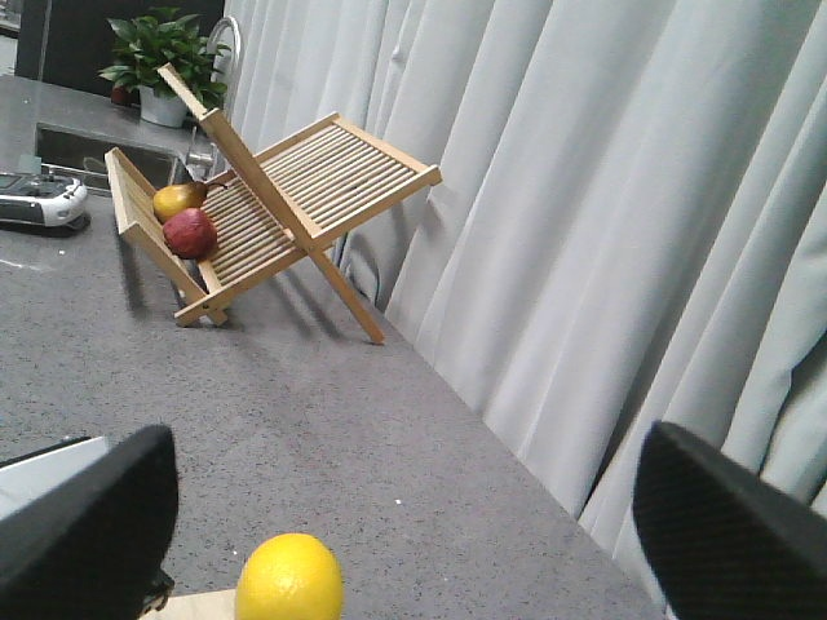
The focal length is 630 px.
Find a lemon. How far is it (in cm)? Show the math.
Location: (291, 575)
Edge pixels: (240, 576), (340, 576)
Span in pixels = 340 − 240 = 100 px
Real span ≈ 5.8 cm
Distance = focal length × real span ÷ span in pixels = 630 × 5.8 ÷ 100 = 36.5 cm
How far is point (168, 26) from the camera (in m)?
1.924
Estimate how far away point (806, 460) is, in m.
0.458
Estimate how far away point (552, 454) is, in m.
0.700
